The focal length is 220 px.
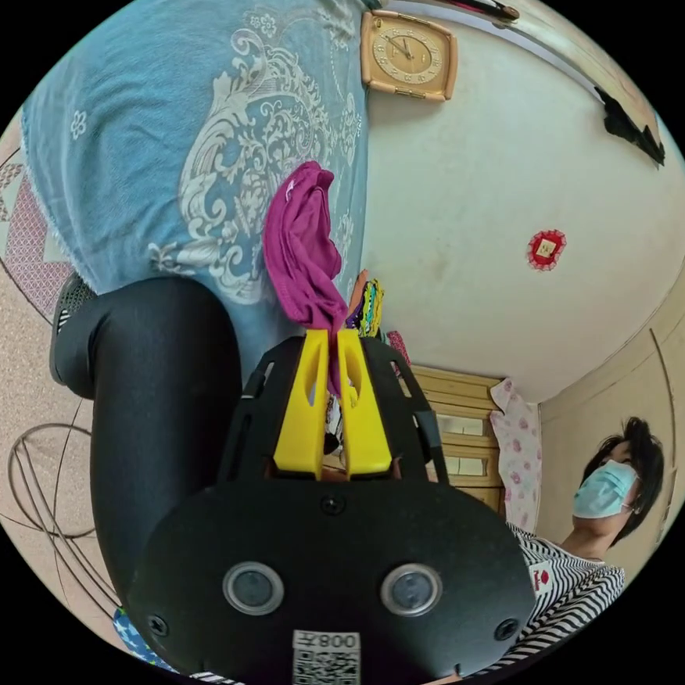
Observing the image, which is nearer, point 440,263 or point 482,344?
point 440,263

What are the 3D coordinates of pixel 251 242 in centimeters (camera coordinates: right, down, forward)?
(-11.9, -13.3, 25.7)

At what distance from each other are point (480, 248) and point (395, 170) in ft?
2.520

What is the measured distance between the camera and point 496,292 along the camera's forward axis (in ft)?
4.971

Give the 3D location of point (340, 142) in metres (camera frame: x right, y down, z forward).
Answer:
(0.002, -0.644, 0.533)

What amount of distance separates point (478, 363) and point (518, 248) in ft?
5.093

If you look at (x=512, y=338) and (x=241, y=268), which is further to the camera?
(x=512, y=338)

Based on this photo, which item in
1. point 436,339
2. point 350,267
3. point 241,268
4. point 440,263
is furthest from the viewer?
point 436,339

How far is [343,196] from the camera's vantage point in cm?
72.1

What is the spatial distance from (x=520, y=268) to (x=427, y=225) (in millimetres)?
802

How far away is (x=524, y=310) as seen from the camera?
155.2 centimetres

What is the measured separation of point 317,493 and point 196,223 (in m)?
0.239

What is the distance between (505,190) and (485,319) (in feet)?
3.819

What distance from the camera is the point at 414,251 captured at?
4.719ft

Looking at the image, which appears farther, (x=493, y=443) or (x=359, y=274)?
(x=493, y=443)

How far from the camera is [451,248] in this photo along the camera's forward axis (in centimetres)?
133.6

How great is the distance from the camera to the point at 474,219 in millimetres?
1116

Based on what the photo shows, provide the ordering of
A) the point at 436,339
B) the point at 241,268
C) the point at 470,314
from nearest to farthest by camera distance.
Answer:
the point at 241,268 < the point at 470,314 < the point at 436,339

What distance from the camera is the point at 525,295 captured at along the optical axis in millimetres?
1442

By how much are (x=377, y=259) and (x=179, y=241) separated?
5.071 feet

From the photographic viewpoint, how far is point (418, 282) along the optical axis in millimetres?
1658

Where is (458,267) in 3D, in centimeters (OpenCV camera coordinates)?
(86.2, -54.4, 144.5)

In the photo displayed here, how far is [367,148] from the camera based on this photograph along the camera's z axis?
0.929 m
